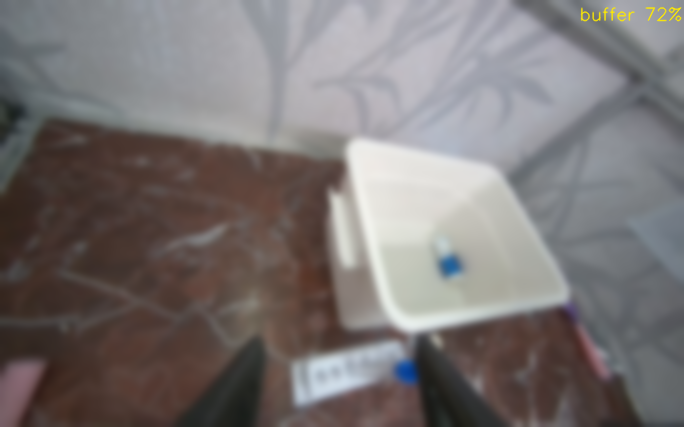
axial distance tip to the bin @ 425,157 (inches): 12.4
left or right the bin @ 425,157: right
